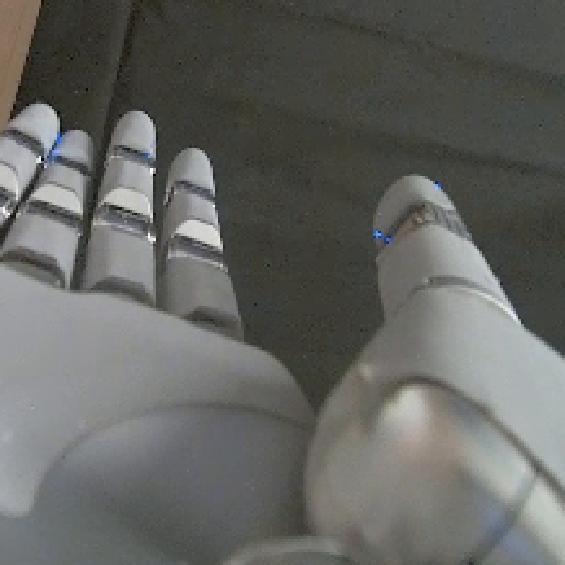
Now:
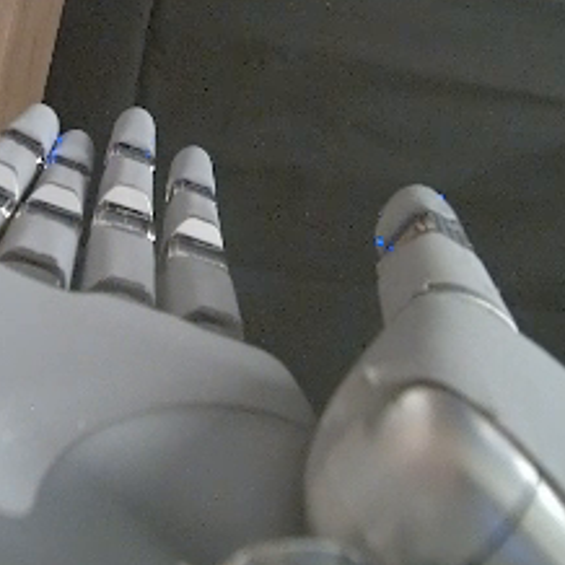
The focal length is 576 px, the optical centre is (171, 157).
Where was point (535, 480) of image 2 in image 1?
on the gripper
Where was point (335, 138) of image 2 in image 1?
[307, 198]
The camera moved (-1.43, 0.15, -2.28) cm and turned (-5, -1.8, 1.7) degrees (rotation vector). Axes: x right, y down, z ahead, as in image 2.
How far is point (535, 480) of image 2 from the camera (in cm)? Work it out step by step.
Same point in image 1: it moves with the camera, so can't triangulate
Depth ≈ 4.8 cm
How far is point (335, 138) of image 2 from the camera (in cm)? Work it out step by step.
Same point in image 1: (307, 198)
Lens distortion: small
Corrected for the turn = (307, 198) rotated by (5, 1.8, -1.7) degrees = (326, 143)
Parallax in x = 326 − 335 = -9 px, too small to triangulate
Depth ≈ 53.9 cm
